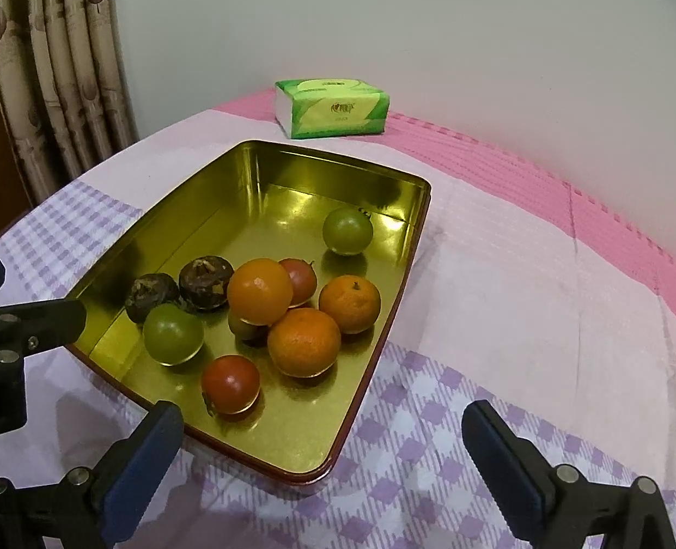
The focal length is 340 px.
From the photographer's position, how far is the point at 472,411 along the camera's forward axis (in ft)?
0.293

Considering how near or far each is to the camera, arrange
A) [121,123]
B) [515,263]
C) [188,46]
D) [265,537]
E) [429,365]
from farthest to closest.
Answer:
[121,123]
[188,46]
[515,263]
[429,365]
[265,537]

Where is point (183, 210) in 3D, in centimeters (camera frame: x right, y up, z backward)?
(-11.8, 5.1, -23.6)

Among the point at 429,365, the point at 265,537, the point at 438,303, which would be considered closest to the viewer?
the point at 265,537

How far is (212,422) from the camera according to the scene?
15.7 centimetres

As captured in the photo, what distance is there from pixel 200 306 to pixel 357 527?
0.517 ft

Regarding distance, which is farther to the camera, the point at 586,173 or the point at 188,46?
the point at 188,46

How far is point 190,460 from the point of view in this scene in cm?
14.0

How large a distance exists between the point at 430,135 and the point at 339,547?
18.98 inches

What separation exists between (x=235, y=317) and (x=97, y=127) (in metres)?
1.069

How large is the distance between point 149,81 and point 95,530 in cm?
107.5

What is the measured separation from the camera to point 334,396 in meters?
0.174

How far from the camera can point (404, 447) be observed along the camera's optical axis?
0.156 meters

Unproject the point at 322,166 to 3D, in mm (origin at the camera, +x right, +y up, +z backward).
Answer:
(-13, 93, -278)

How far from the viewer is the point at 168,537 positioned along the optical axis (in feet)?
0.356

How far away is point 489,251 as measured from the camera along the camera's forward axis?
27.4 centimetres

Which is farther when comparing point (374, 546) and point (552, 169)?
point (552, 169)

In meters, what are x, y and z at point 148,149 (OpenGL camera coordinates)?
(-0.250, 0.175, -0.379)

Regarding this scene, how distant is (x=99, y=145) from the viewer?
841 millimetres

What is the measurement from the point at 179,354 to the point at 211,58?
731mm

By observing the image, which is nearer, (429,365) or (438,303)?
(429,365)

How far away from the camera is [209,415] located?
160mm

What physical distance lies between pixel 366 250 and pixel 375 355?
0.414ft
